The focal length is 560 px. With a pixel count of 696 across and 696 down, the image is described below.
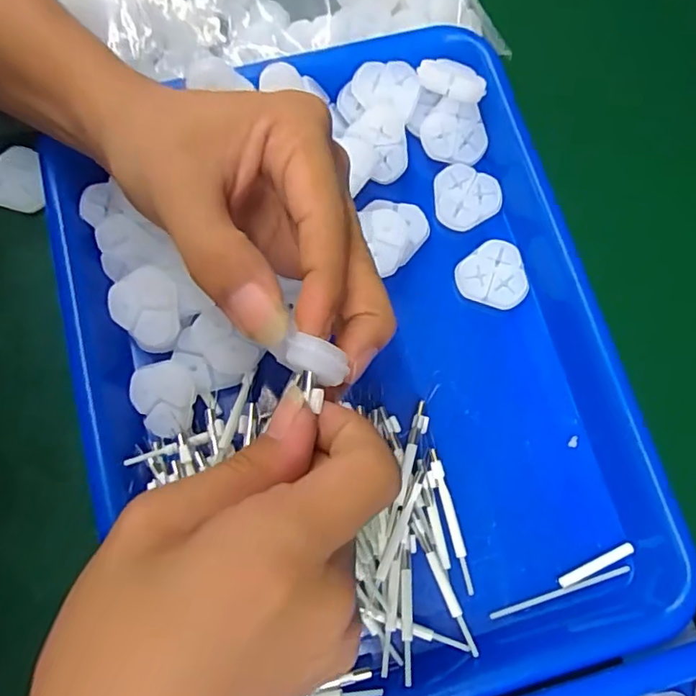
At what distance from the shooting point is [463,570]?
25.1 centimetres

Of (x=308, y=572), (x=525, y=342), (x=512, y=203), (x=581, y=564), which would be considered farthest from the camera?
(x=512, y=203)

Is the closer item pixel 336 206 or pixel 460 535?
pixel 336 206

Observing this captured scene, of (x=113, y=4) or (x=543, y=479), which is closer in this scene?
(x=543, y=479)

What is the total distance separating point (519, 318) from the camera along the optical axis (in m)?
0.293

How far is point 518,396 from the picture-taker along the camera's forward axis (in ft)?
0.921

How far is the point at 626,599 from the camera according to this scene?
0.240 metres

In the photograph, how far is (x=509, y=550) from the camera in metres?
0.255

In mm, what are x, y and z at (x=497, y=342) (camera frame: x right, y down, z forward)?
(79, -3, 289)

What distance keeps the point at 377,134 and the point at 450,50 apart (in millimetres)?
71

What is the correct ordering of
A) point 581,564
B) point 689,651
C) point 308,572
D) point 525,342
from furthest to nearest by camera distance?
point 525,342
point 581,564
point 689,651
point 308,572

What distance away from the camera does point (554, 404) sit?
278mm

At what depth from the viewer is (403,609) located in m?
0.241

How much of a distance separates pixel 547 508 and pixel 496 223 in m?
0.156

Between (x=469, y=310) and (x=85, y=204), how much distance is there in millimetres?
202

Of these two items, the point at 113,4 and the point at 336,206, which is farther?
the point at 113,4

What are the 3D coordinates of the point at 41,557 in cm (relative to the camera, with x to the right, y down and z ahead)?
(-14.1, 9.7, 26.2)

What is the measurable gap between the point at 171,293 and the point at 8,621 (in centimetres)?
16.4

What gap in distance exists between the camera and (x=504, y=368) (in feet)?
0.935

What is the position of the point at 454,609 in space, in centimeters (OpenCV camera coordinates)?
(4.8, 11.7, 23.8)

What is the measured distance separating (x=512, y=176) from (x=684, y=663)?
258 mm

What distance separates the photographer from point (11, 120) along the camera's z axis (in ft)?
1.106

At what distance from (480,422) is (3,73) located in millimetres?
266
